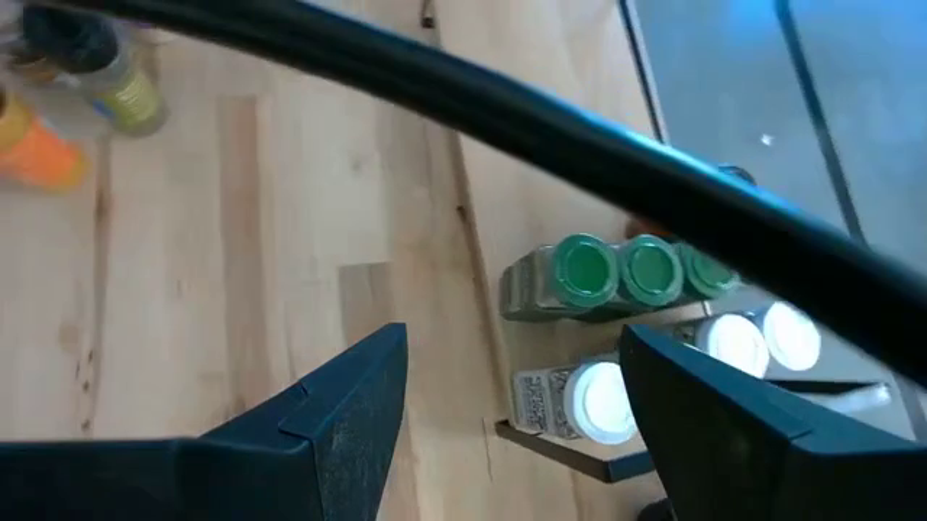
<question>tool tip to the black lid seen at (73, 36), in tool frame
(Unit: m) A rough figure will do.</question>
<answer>The fingertips need to go 0.25 m to the left, 0.09 m up and 0.22 m forward.</answer>
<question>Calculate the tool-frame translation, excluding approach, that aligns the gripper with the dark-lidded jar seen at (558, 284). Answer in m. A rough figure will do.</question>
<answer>To center the dark-lidded jar seen at (558, 284) on the tool axis, the gripper moves 0.04 m to the right and 0.05 m down.</answer>
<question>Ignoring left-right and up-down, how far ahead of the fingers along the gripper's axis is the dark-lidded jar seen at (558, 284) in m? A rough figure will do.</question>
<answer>Approx. 0.16 m.</answer>
